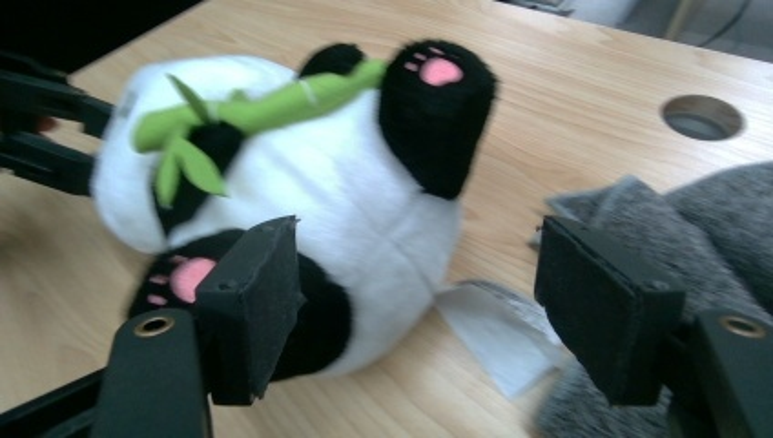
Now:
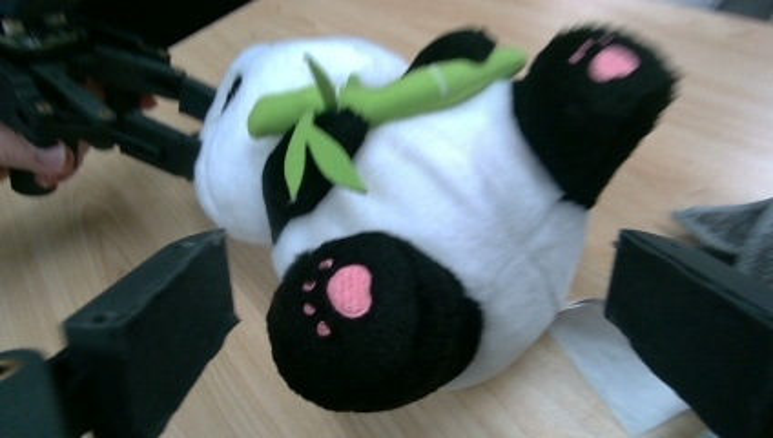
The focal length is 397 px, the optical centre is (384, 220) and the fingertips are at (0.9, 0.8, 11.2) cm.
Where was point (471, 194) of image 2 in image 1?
[333, 191]
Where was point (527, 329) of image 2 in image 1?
[403, 310]
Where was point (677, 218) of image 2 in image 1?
[549, 203]
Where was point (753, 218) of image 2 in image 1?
[600, 200]
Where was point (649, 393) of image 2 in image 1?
[523, 359]
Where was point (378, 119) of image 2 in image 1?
[252, 129]
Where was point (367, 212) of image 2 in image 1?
[239, 214]
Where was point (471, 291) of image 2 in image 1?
[335, 277]
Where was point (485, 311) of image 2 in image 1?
[354, 295]
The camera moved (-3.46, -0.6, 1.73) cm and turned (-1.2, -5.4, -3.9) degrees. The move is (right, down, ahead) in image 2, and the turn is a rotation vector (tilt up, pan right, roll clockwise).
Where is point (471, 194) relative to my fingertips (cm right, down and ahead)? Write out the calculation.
Match in image 1: (333, 191)
Lens distortion: small
Without the rotation = (333, 191) rotated by (1.2, 5.4, 3.9) degrees = (373, 181)
Disparity in x = 373 - 471 = -98 px
Pixels from centre = 373 - 384 = -11 px
Depth = (focal length * move right - pixels from centre * move ahead) / disparity = (397 * (-3.46) - (-11) * 1.73) / (-98) = (-1373.62 - (-19.03)) / (-98) = -1354.59 / (-98) = 13.8 cm
Right of the camera = (x - centre x) * depth / focal length = (471 - 384) * 13.8 / 397 = 3.0 cm
Down from the camera = (y - centre y) * depth / focal length = (194 - 220) * 13.8 / 397 = -0.9 cm
Offset = (right, down, depth) - fingertips = (3.0, -0.9, 13.8) - (0.9, 0.8, 11.2) = (2.1, -1.7, 2.6) cm
Between the fingers? no
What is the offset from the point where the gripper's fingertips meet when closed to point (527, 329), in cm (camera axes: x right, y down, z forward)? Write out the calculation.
Match in image 1: (403, 310)
Lens distortion: small
Without the rotation = (403, 310) rotated by (1.2, 5.4, 3.9) degrees = (435, 304)
Disparity in x = 435 - 527 = -92 px
Pixels from centre = 435 - 384 = 51 px
Depth = (focal length * move right - pixels from centre * move ahead) / disparity = (397 * (-3.46) - 51 * 1.73) / (-92) = (-1373.62 - 88.23) / (-92) = -1461.85 / (-92) = 15.9 cm
Right of the camera = (x - centre x) * depth / focal length = (527 - 384) * 15.9 / 397 = 5.7 cm
Down from the camera = (y - centre y) * depth / focal length = (329 - 220) * 15.9 / 397 = 4.4 cm
Offset = (right, down, depth) - fingertips = (5.7, 4.4, 15.9) - (0.9, 0.8, 11.2) = (4.8, 3.6, 4.7) cm
Between the fingers? no
